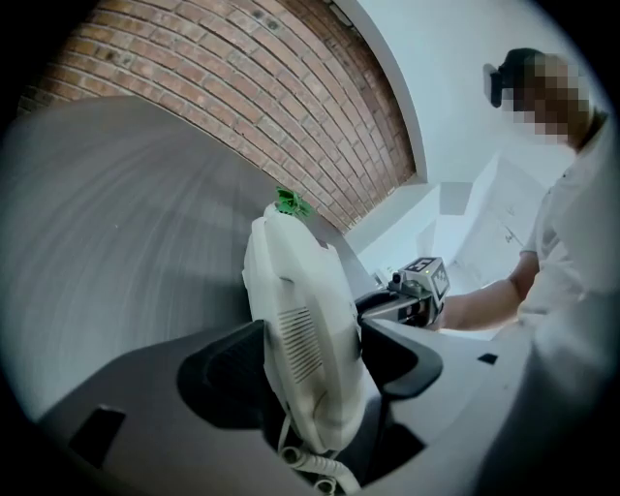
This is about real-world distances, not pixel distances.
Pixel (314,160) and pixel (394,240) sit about 78.8 cm from each other.
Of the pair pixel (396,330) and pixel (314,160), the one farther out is pixel (314,160).
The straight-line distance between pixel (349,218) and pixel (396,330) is 95.0 cm.
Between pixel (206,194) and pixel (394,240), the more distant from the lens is pixel (394,240).
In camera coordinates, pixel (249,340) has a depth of 6.4 cm.
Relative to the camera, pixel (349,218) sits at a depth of 95.5 cm.
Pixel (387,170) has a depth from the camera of 76.3 cm.
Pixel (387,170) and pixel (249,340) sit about 100.3 cm from each other.
